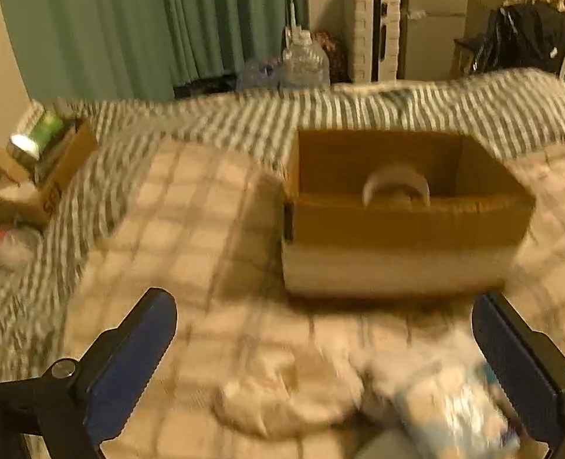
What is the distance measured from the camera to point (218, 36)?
213.9 cm

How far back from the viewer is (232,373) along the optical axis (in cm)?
24.0

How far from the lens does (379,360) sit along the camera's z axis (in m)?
0.225

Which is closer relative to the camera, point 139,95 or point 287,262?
point 287,262

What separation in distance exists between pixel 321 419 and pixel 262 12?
7.849 ft

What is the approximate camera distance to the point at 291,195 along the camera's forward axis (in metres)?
0.268

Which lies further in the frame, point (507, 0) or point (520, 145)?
point (507, 0)

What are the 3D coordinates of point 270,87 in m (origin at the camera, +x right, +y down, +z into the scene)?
(-0.076, -0.778, 1.893)

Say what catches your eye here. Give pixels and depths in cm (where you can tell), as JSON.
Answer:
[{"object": "pale blue tissue pack", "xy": [455, 417], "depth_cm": 16.2}, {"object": "open cardboard box", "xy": [408, 214], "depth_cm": 25.7}, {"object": "white cloth", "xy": [288, 393], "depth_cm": 20.8}, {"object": "white tape ring", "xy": [399, 181]}]

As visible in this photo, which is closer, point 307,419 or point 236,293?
point 307,419

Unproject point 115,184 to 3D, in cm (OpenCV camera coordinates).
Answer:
(-21.4, -5.2, 42.6)

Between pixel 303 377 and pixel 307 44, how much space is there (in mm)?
1757

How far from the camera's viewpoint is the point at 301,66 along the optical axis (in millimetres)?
1661

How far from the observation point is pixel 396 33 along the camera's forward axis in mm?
1725

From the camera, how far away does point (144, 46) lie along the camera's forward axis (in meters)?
1.627

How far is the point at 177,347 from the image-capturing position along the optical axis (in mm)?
259

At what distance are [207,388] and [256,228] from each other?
186 millimetres

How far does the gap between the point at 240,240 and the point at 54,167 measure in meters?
0.367
